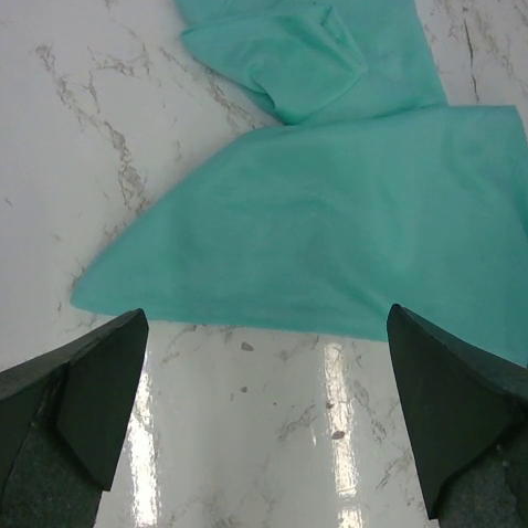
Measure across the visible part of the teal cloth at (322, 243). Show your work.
True size ≈ 17.7 cm
Edges: (312, 332), (338, 122)
Size in pixels = √((338 − 312)² + (332 − 122)²) = 212 px
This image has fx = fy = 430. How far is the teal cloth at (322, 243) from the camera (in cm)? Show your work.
Distance from the camera = focal length × true size ÷ size in pixels = 430 × 17.7 ÷ 212 = 35.9 cm
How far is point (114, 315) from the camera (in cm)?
33.6
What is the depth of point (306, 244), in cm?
36.1
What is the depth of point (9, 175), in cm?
33.8
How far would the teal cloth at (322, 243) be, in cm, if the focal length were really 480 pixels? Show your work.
Distance from the camera = focal length × true size ÷ size in pixels = 480 × 17.7 ÷ 212 = 40.1 cm
